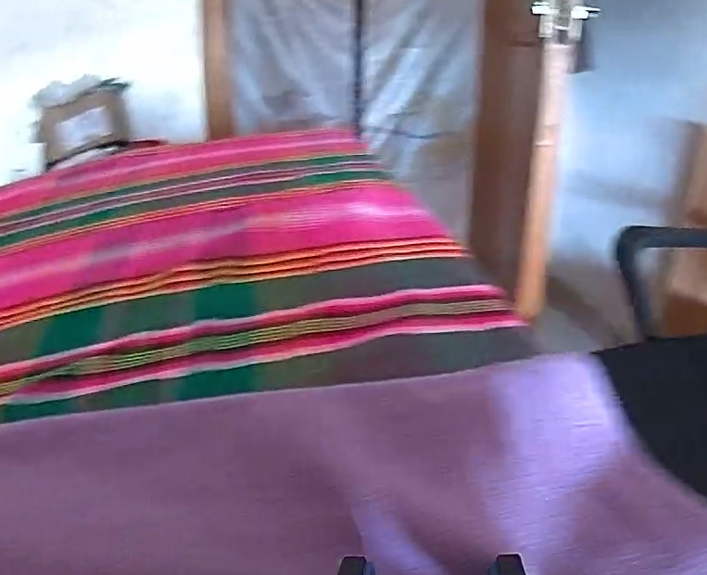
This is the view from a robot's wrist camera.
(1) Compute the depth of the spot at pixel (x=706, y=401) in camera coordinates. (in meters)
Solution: Estimated at 0.662 m.
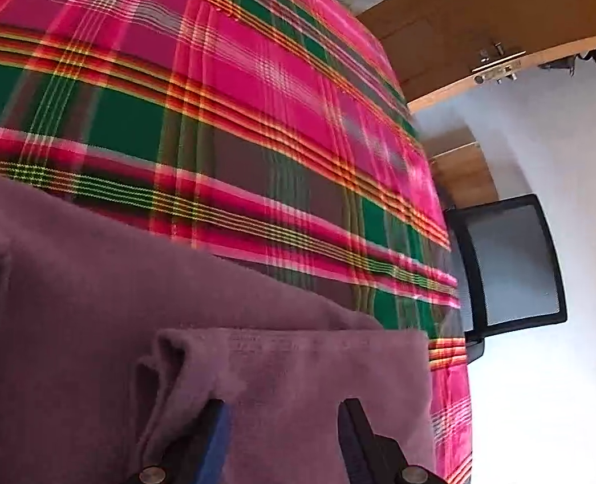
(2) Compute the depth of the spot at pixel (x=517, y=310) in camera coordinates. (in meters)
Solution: Estimated at 0.946 m.
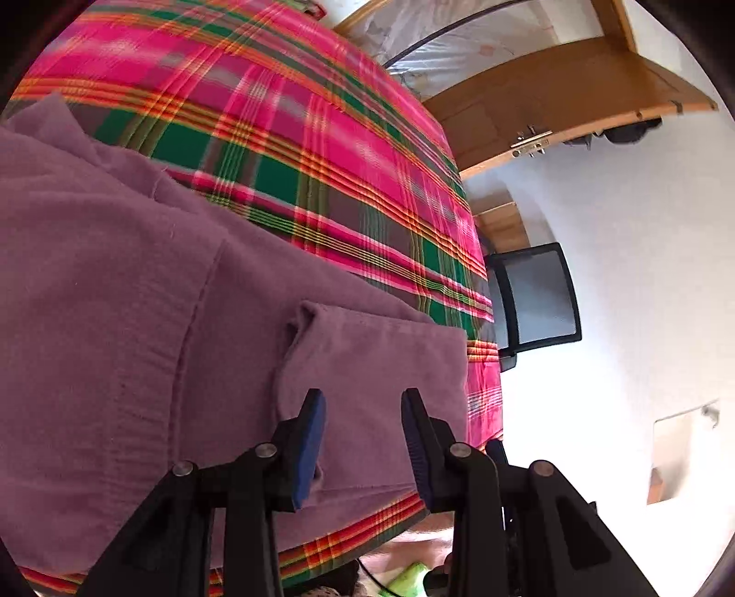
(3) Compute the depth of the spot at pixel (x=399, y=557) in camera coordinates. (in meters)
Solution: Estimated at 0.456 m.
